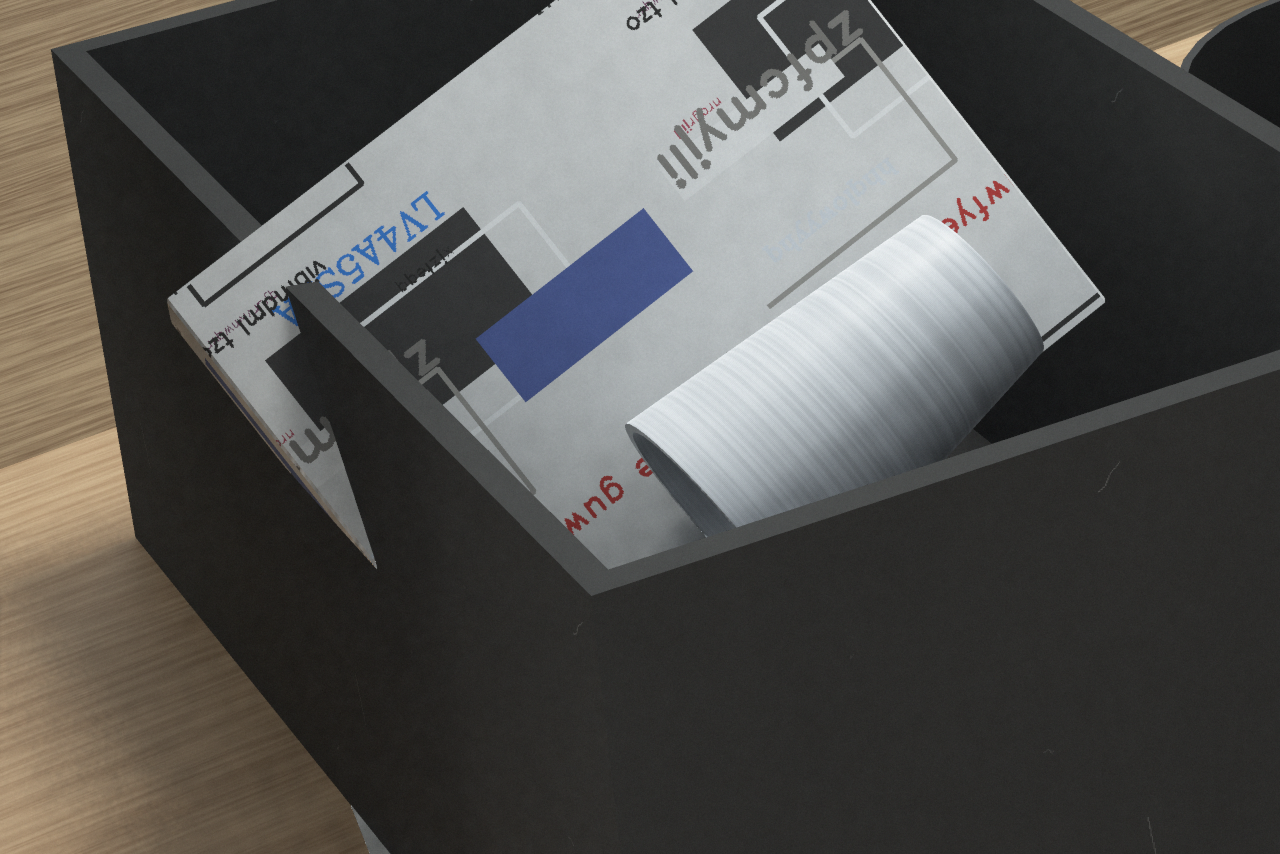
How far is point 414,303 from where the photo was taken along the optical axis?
1091 millimetres

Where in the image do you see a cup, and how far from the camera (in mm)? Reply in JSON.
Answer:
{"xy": [843, 384], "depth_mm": 1037}

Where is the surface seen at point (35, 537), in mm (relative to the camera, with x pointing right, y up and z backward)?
(-194, -35, -1330)

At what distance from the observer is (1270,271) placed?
112.7 cm

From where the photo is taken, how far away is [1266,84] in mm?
1385

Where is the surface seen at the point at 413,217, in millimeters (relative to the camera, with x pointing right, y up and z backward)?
(-60, 55, -1092)

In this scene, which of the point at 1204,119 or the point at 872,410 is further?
the point at 1204,119

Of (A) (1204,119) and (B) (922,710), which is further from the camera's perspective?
(A) (1204,119)

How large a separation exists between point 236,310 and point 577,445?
9.6 cm

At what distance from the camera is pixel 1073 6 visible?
1.201 m

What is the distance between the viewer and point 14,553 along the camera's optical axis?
1.322m

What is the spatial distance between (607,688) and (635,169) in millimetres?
197

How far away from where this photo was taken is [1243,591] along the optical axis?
1023 millimetres

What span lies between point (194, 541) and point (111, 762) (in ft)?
0.265

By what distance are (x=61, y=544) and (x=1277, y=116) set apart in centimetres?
42.9

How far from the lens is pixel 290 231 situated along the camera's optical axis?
1089 millimetres

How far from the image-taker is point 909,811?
39.54 inches
